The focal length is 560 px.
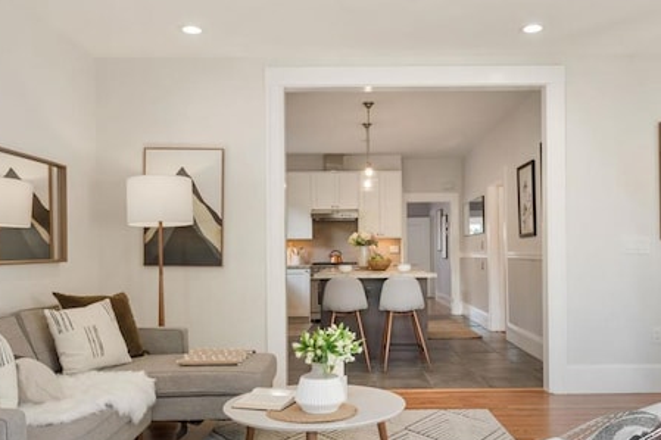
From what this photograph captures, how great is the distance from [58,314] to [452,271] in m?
7.47

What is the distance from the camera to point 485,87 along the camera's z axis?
14.7 feet

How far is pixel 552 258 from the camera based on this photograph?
4.27m

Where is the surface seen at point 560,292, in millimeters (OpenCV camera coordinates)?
(1781, 560, 4247)

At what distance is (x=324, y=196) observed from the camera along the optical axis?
8848 mm

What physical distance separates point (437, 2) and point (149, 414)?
2918mm

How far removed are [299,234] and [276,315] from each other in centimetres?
455

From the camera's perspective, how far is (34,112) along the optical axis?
144 inches

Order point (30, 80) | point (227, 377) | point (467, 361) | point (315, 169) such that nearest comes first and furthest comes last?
point (227, 377) < point (30, 80) < point (467, 361) < point (315, 169)

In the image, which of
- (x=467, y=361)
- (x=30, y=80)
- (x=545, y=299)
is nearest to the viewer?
(x=30, y=80)

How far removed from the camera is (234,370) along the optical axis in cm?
314

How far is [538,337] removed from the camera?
553cm

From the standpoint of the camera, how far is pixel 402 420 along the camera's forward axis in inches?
141

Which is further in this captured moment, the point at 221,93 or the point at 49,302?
the point at 221,93

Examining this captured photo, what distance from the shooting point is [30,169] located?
139 inches

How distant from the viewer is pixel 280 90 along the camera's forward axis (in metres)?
4.47

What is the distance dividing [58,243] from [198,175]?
1103 mm

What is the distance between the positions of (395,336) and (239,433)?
278 cm

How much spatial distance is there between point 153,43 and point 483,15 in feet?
7.62

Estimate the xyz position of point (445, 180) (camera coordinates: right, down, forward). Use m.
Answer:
(1.94, -0.66, 9.44)

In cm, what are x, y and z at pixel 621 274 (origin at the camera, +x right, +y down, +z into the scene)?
(227, 42, 426)

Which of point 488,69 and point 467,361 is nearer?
point 488,69

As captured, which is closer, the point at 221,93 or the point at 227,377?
the point at 227,377
